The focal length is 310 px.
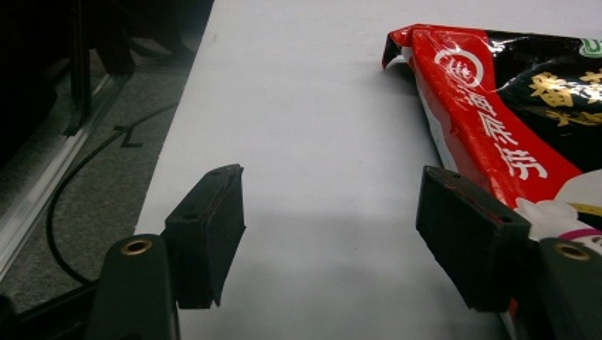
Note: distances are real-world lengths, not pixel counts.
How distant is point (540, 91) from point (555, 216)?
0.092 meters

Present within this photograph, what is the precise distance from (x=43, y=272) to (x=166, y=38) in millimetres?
866

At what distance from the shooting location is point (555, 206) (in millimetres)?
104

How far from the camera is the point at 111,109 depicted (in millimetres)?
1052

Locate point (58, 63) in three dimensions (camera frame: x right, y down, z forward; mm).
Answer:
(-843, -375, 1063)

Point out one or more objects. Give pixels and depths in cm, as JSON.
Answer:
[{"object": "red packet", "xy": [497, 133], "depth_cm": 13.4}]

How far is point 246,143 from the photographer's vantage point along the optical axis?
0.520 feet

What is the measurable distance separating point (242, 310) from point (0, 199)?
3.493ft

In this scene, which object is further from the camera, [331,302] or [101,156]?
[101,156]

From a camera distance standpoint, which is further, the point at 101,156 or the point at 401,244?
the point at 101,156

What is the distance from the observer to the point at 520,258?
65 mm

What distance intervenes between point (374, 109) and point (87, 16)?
4.121 ft

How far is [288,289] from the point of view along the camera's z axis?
0.374 feet

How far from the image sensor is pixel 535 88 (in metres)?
0.161

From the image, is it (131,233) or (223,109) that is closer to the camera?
(223,109)

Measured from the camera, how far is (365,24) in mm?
242

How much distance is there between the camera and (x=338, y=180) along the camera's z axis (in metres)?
0.146

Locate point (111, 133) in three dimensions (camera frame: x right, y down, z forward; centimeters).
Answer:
(-61.1, -11.8, 98.6)
